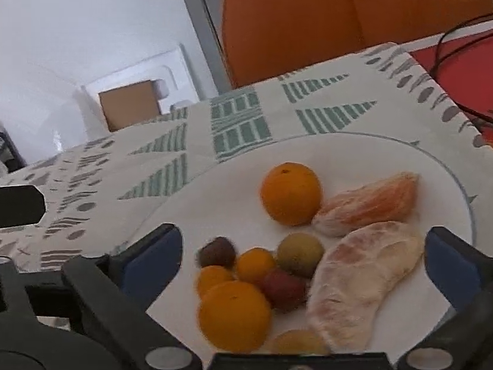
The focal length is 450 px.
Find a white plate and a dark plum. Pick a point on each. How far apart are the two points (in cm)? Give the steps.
White plate: at (443, 185), depth ≈ 23.7 cm
Dark plum: at (216, 250), depth ≈ 25.9 cm
Difference across the image ≈ 13.8 cm
Depth difference = 25.9 − 23.7 = 2.2 cm
Distance = √(difference across the image² + depth difference²) = √(13.8² + 2.2²) = 14.0 cm
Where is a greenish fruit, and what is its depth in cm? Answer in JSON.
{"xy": [300, 254], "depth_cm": 23.8}
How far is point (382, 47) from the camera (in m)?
0.528
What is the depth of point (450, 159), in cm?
29.8
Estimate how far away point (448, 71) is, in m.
0.446
